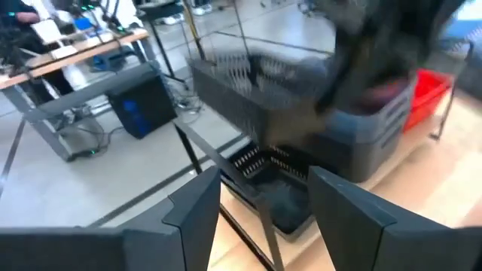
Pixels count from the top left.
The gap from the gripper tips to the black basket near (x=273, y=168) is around 334 mm.
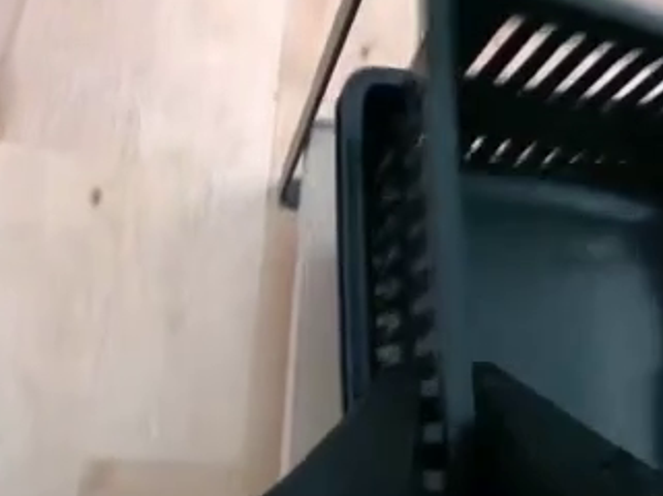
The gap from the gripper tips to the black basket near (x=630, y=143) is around 108 mm.
